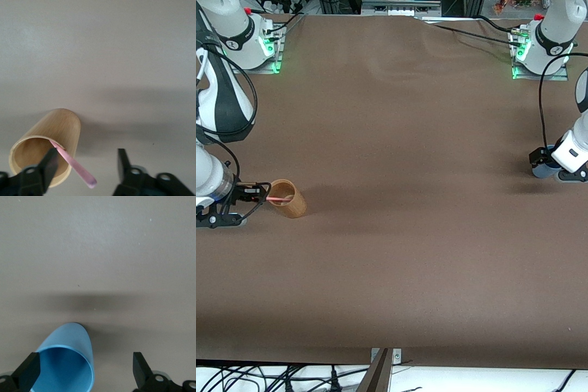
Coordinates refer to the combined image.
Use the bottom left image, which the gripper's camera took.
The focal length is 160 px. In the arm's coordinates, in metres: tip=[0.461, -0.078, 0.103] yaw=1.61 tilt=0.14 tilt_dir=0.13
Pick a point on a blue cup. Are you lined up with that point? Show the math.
Blue cup: at (67, 360)
Spot straight below the gripper: (86, 354)
Error right in the picture ≈ -0.036 m
Error up in the picture ≈ -0.058 m
Picture right, in the arm's axes = (cos(yaw), sin(yaw)) = (cos(1.61), sin(1.61)) = (-0.039, 0.999)
Picture up, in the arm's axes = (-sin(yaw), cos(yaw)) = (-0.999, -0.039)
Move = error right · picture right + error up · picture up = -0.036 · (-0.039, 0.999) + (-0.058) · (-0.999, -0.039) = (0.059, -0.034) m
New position = tip + move = (0.461, -0.078) + (0.059, -0.034) = (0.520, -0.112) m
Length of the move = √(0.059² + (-0.034)²) = 0.068 m
Lined up (within 0.02 m)? 0.068 ≥ 0.02, so no
